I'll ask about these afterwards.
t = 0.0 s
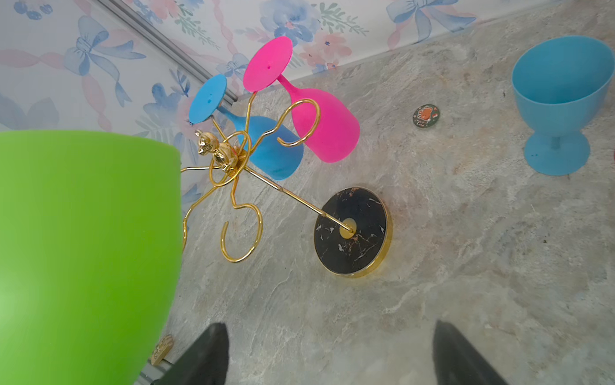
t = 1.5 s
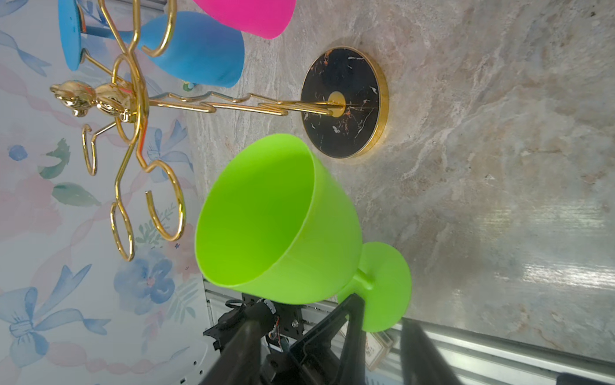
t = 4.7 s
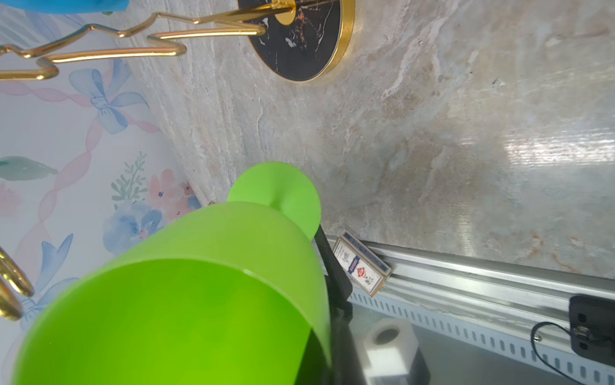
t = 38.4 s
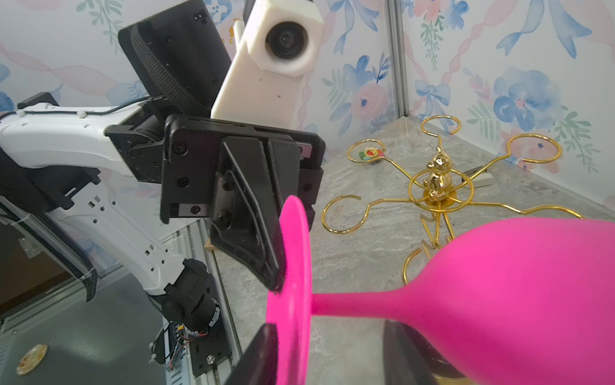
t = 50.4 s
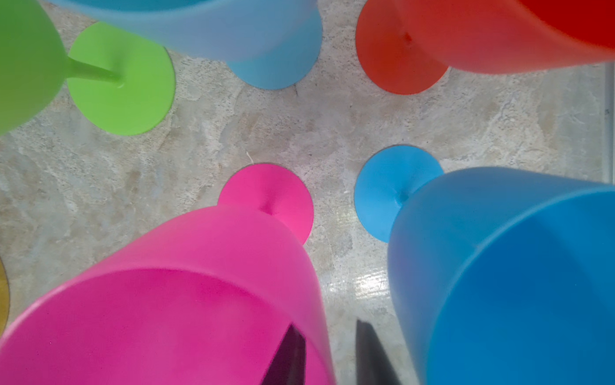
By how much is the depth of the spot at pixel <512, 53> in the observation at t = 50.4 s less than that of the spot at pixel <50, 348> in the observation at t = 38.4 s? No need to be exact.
64 cm
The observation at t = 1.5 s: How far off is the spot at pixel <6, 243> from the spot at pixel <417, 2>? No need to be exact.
83 cm
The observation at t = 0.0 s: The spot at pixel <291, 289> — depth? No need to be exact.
60 cm
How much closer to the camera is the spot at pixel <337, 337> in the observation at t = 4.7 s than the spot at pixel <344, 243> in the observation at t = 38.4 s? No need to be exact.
58 cm
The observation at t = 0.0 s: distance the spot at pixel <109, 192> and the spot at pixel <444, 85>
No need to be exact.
57 cm
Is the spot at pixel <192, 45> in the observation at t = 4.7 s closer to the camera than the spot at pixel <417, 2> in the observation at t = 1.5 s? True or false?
False
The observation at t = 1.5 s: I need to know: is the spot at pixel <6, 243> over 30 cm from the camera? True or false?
True
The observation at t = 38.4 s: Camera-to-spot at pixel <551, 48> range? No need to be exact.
51 cm
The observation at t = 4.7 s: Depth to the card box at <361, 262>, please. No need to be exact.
44 cm
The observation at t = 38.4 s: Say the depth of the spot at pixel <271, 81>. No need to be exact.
17 cm
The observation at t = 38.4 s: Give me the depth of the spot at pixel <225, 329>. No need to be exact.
61 cm
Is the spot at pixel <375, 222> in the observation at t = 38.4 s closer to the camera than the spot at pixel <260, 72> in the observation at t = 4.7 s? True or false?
False
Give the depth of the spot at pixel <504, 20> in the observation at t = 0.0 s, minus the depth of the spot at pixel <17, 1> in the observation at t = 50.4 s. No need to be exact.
40 cm
